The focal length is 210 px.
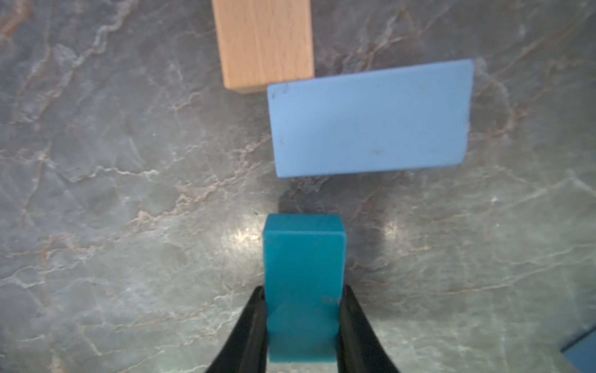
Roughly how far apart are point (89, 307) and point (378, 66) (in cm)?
18.8

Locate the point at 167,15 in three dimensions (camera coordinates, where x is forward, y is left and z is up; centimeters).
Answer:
(7.9, 5.0, 5.9)

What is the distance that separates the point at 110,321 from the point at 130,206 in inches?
2.87

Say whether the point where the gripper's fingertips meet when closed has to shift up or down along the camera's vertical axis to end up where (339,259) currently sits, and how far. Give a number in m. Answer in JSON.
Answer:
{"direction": "up", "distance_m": 0.025}

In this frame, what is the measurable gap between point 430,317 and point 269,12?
0.428 ft

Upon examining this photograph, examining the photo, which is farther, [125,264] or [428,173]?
[125,264]

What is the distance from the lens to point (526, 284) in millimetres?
88

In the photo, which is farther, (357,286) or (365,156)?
(357,286)

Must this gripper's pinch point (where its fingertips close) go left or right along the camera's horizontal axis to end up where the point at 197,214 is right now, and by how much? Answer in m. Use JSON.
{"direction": "left", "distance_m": 0.048}

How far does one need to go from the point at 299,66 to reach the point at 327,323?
88 millimetres

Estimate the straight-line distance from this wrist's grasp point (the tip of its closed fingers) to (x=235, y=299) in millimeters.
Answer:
35

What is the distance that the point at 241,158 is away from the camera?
89mm

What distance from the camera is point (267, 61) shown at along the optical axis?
2.57 inches

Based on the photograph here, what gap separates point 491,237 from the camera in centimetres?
8.5

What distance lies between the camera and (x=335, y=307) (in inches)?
3.18

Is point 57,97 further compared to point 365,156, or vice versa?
point 57,97

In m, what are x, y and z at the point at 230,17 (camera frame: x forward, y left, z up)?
(0.063, 0.021, 0.047)

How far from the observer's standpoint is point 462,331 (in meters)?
0.10

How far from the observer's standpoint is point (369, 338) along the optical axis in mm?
67

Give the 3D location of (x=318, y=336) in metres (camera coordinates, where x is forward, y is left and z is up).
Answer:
(0.084, -0.008, -0.057)

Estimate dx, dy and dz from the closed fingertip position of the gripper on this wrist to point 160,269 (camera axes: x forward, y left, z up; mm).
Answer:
(12, 72, 9)

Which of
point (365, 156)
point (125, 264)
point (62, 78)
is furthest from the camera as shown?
point (125, 264)

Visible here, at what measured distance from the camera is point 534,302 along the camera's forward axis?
0.09m

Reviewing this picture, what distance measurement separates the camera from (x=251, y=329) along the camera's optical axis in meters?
0.07

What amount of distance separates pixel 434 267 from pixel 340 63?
0.287 feet

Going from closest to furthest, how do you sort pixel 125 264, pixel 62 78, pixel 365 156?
1. pixel 365 156
2. pixel 62 78
3. pixel 125 264

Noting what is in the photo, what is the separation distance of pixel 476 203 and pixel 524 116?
0.03m
